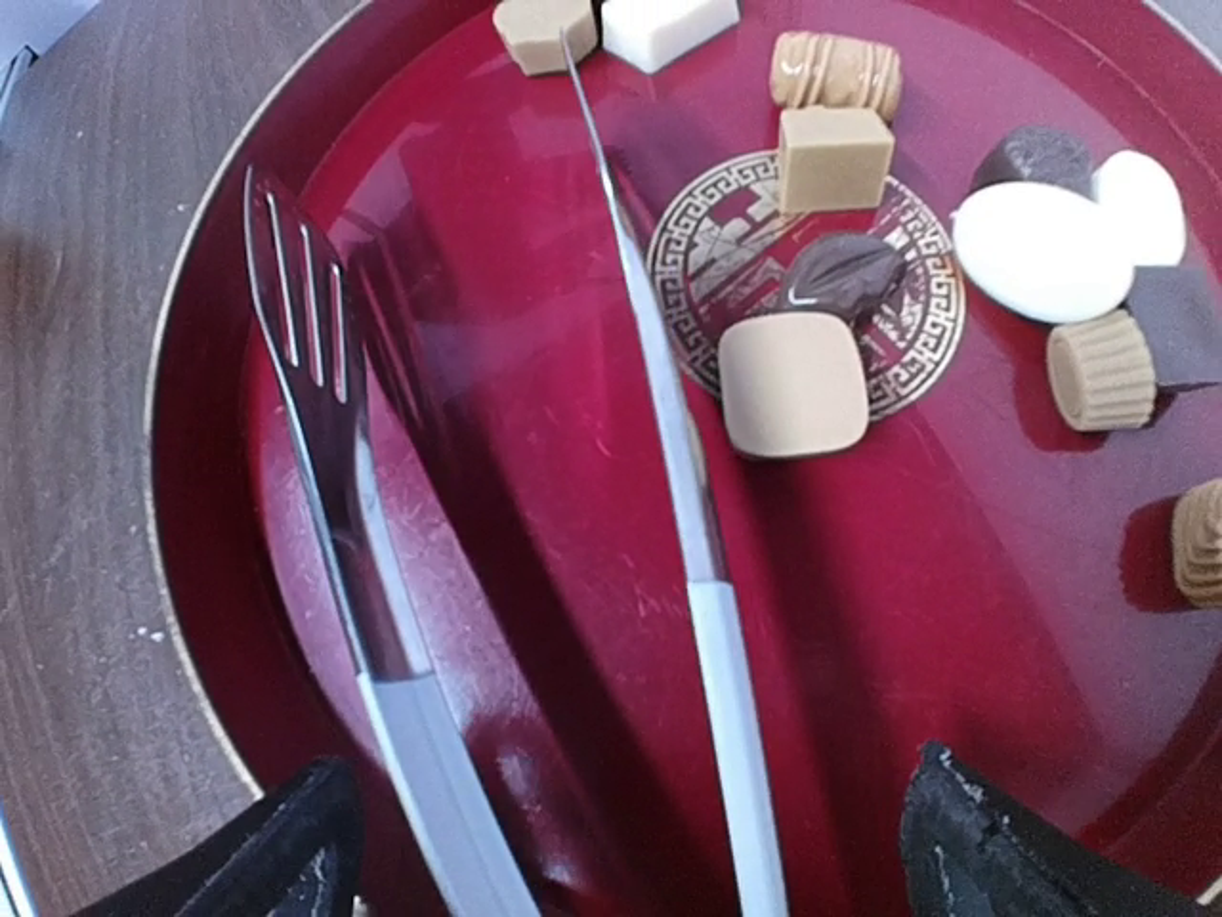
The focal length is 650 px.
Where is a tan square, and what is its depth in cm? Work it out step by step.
Pixel: (795, 400)
Endpoints: (721, 392), (864, 377)
Span in pixels = sqrt((864 - 721)^2 + (392 - 377)^2) = 144 px
Physical span: about 2.7 cm
Depth = focal length * physical span / span in pixels = 650 * 2.7 / 144 = 12.2 cm
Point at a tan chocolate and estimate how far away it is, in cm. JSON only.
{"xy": [837, 151], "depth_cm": 11.8}
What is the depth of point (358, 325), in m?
0.143
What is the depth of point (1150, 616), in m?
0.101
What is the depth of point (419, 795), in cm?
7.8
